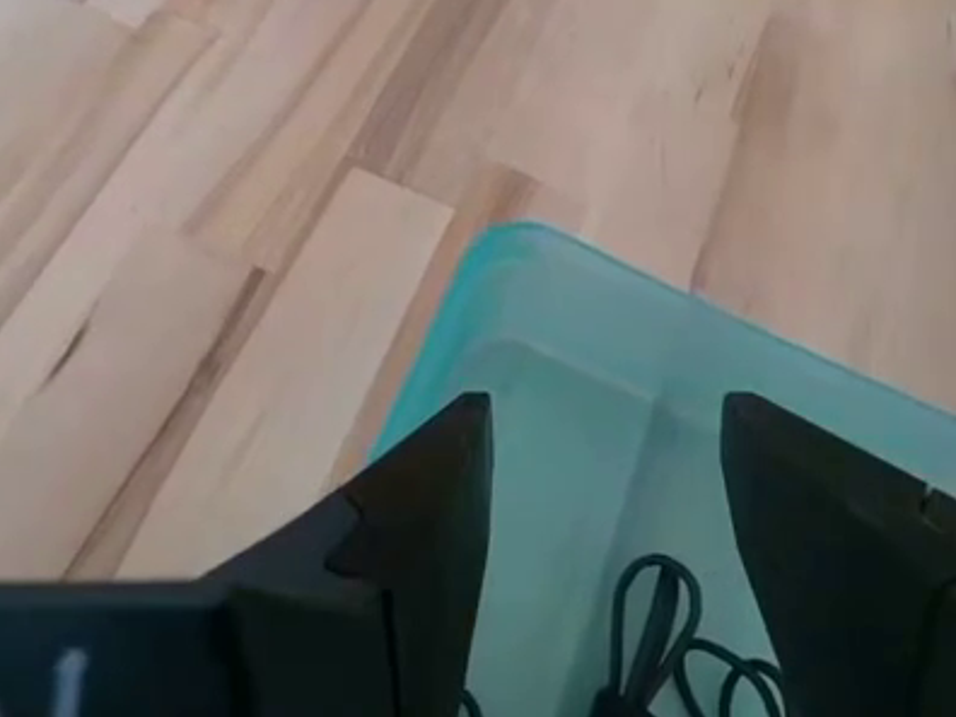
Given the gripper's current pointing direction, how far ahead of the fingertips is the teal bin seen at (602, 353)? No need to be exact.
16 cm
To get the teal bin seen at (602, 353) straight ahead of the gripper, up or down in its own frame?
down
